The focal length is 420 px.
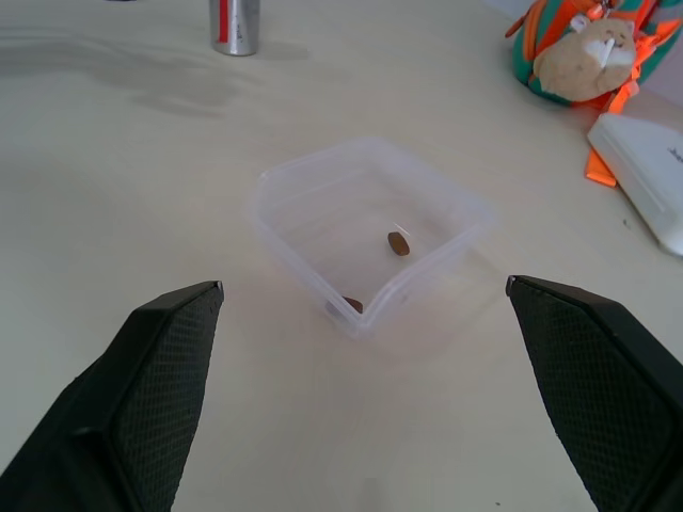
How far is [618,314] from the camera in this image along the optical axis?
72 millimetres

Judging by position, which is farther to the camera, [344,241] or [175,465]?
[344,241]

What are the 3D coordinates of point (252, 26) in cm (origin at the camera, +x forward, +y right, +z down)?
(45.0, -8.6, -24.3)

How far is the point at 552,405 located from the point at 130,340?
7.9cm

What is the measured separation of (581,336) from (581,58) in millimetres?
476

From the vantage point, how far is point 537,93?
0.54 metres

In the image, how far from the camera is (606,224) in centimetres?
35.6

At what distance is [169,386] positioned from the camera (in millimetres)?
71

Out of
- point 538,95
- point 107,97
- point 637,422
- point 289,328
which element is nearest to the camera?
point 637,422

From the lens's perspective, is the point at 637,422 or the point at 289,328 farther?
the point at 289,328

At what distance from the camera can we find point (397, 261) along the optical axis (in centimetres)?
27.3

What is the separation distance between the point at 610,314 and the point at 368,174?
0.916ft

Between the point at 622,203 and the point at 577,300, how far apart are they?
1.264ft

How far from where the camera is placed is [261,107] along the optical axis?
0.39 metres

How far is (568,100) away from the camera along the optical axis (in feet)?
1.71

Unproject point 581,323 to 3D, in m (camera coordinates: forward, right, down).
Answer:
(0.074, 0.044, 0.013)

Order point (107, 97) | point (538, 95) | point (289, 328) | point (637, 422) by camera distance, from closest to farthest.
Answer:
point (637, 422) < point (289, 328) < point (107, 97) < point (538, 95)

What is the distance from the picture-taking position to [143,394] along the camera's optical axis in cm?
6.2

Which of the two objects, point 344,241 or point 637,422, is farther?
point 344,241

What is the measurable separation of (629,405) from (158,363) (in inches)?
2.86

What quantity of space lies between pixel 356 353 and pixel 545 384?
13.9cm

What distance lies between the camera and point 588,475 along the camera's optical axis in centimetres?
7.2

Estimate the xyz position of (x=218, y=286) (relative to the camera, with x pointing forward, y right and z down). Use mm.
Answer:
(101, -28, 8)
